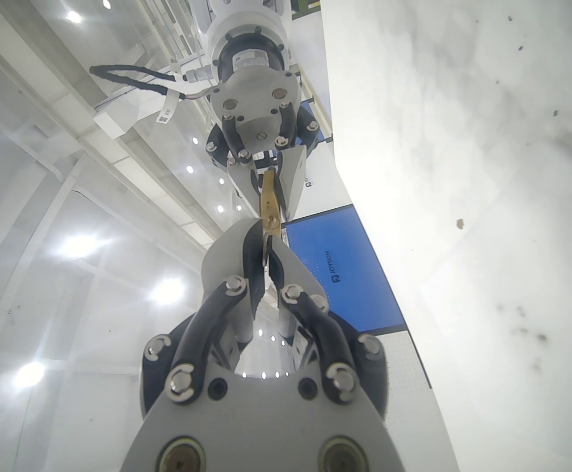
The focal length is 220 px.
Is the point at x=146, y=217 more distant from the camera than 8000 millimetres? No
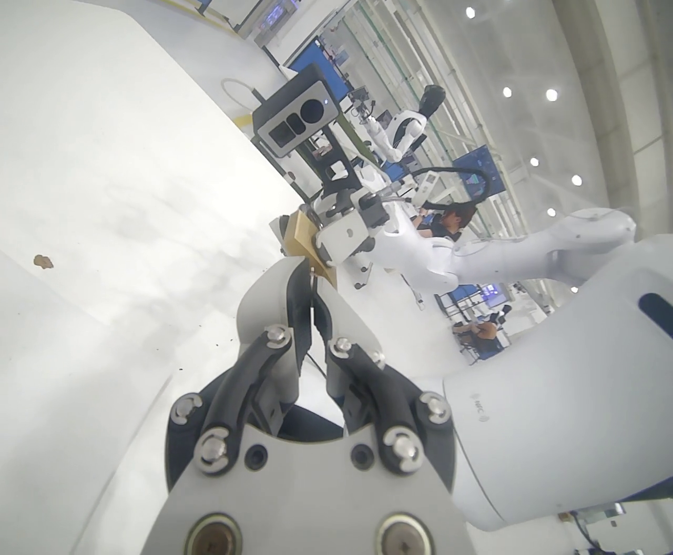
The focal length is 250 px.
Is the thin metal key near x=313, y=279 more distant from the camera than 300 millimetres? No
